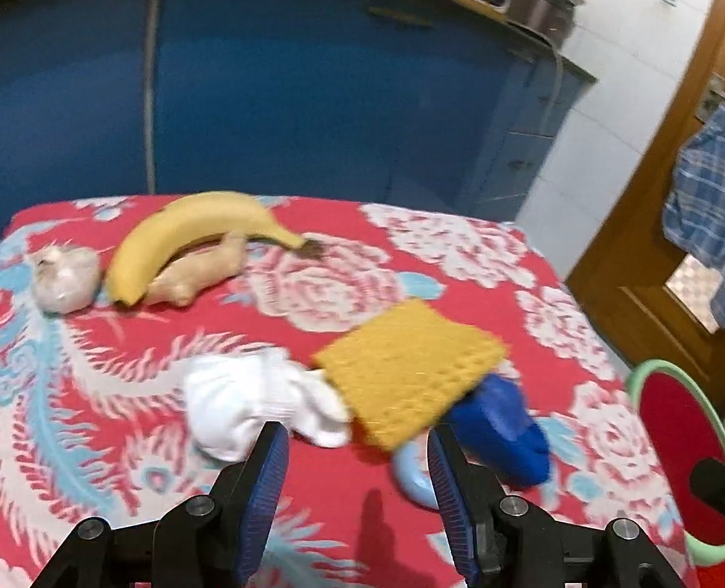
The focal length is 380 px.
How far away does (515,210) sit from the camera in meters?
1.332

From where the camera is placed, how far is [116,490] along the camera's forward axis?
142 millimetres

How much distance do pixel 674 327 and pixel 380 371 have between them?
133.6 centimetres

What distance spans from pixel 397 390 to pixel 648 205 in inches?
49.06

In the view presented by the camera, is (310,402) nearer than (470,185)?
Yes

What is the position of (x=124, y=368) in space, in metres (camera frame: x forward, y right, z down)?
(0.193, -0.141, 0.040)

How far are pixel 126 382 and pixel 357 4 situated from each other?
0.540m

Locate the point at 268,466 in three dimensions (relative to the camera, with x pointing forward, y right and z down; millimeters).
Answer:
(93, -25, 46)

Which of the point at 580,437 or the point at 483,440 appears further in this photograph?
the point at 580,437

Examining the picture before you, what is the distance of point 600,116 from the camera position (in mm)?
999

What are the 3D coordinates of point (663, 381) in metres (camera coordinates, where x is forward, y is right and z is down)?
(0.357, 0.372, 0.096)

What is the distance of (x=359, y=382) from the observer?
0.192 meters

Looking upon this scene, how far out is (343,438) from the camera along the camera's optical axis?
0.194 meters

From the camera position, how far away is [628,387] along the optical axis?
312 mm

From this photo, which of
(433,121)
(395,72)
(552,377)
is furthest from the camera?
(433,121)

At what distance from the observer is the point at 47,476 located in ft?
0.434

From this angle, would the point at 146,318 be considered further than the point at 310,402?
Yes

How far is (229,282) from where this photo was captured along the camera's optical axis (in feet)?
0.858

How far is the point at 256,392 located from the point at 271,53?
0.449m

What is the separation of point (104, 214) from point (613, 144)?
134.3cm

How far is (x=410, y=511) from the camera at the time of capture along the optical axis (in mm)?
174

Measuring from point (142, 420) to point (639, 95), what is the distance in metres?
1.404

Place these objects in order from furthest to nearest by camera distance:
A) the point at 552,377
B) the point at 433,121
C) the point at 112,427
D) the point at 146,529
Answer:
the point at 433,121, the point at 552,377, the point at 112,427, the point at 146,529
